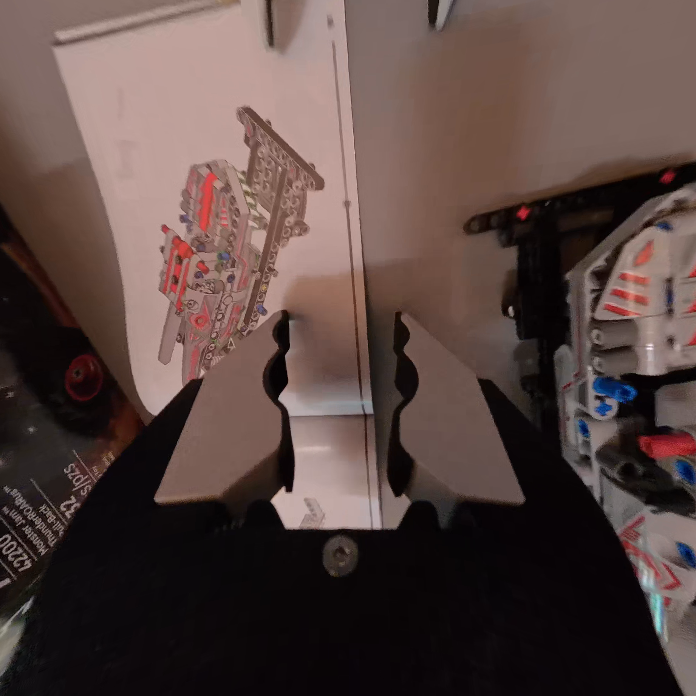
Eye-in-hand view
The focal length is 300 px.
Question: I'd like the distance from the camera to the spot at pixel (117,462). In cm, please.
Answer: about 6.8 cm

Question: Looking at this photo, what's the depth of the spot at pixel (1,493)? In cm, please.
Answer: about 12.3 cm

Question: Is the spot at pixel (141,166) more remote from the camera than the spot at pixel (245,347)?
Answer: yes

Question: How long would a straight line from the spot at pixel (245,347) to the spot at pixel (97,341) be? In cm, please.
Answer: about 13.3 cm

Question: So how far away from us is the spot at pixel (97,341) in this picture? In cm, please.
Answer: about 17.8 cm

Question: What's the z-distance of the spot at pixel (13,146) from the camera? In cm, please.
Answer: about 14.7 cm

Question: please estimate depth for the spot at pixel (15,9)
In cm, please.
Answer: about 12.9 cm

